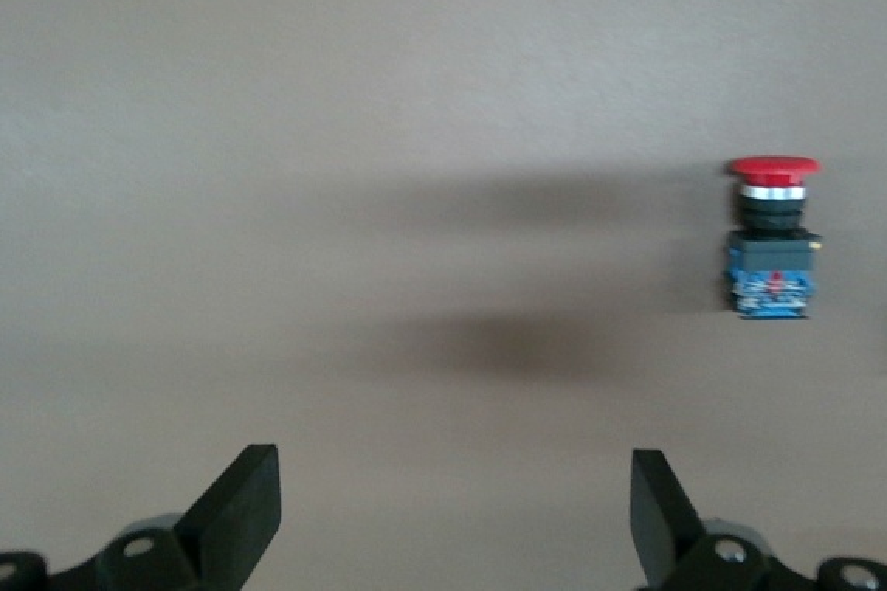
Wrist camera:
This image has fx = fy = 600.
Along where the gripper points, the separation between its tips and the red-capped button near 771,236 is 13.1 centimeters.
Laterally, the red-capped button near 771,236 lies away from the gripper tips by 14.3 centimeters to the right.
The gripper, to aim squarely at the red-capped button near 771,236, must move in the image up.
